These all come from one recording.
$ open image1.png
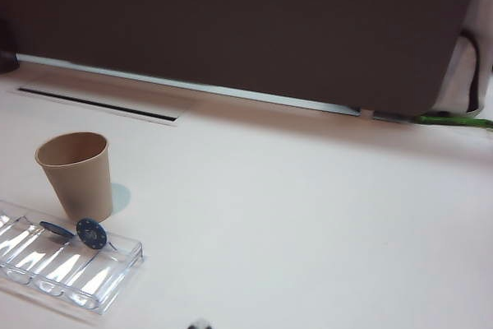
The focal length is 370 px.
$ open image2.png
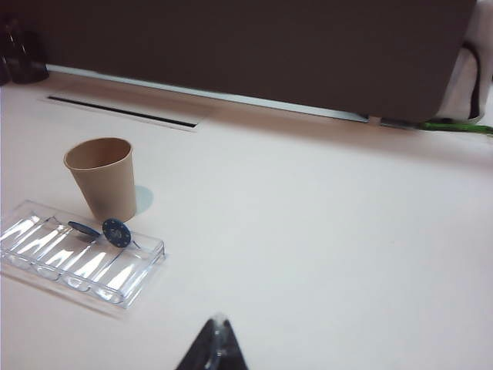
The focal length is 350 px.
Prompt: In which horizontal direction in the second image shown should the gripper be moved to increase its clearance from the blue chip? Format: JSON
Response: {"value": "right"}

